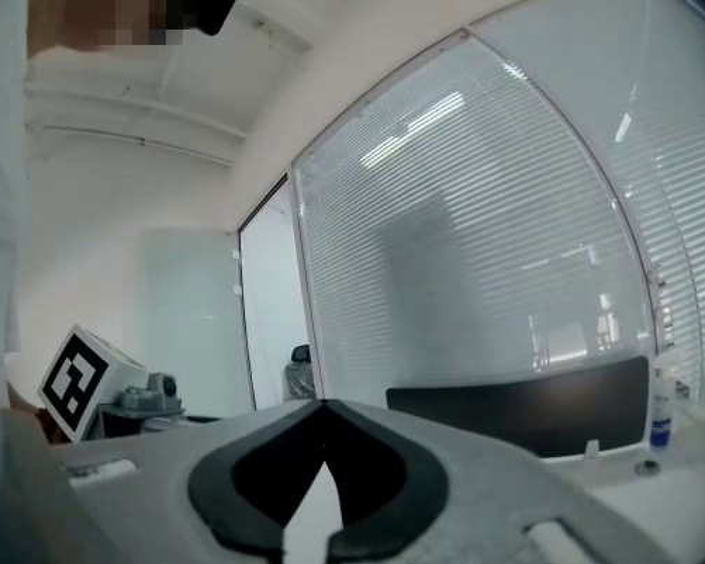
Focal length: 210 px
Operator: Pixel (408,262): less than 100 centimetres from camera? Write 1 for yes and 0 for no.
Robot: 1
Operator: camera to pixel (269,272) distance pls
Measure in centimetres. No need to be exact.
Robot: Around 174 centimetres.
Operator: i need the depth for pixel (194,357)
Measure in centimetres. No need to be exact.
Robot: Around 116 centimetres.
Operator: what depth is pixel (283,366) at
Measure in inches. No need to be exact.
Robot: Around 65 inches.
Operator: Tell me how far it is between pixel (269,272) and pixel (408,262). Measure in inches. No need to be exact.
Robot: Around 54 inches.
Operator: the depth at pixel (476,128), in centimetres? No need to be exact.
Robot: Around 56 centimetres.
